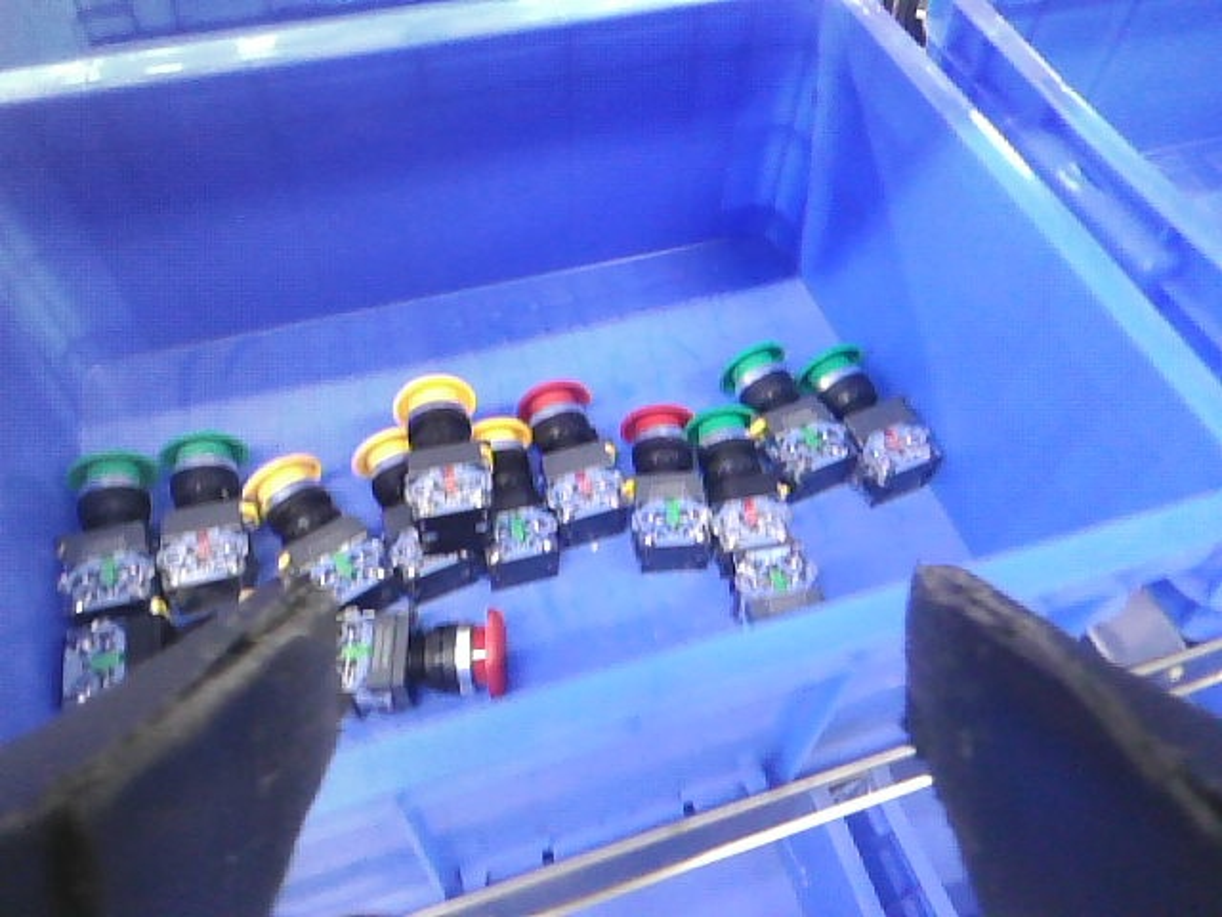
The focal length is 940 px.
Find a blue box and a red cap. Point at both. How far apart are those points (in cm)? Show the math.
Blue box: at (260, 228), depth ≈ 45.7 cm
Red cap: at (562, 390), depth ≈ 46.5 cm
Difference in the image plane ≈ 16.5 cm
Depth difference = 46.5 - 45.7 = 0.8 cm
Total distance = sqrt(difference in the image plane^2 + depth difference^2) = sqrt(16.5^2 + 0.8^2) = 16.5 cm
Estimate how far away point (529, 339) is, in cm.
52.1
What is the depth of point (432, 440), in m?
0.42
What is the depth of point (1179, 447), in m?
0.32
